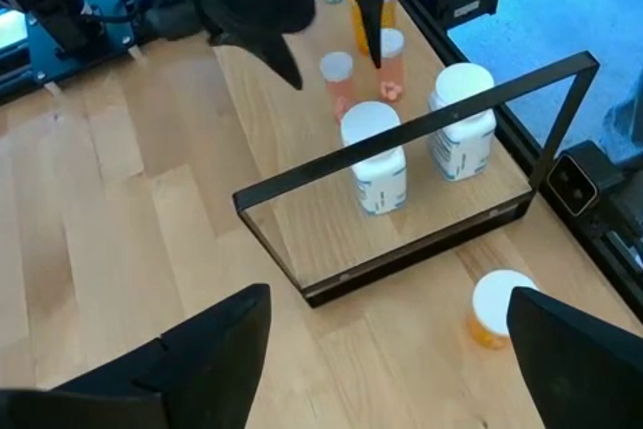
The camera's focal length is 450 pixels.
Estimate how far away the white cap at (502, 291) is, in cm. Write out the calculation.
Actual size: about 4.2 cm
Edge pixels: (483, 325), (514, 272)
Apparent size = sqrt((514 - 483)^2 + (325 - 272)^2) = 61 px
Distance from the camera = focal length * actual size / apparent size = 450 * 4.2 / 61 = 31.0 cm
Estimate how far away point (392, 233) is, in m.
0.350
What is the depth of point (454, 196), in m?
0.357
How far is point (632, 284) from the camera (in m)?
0.350
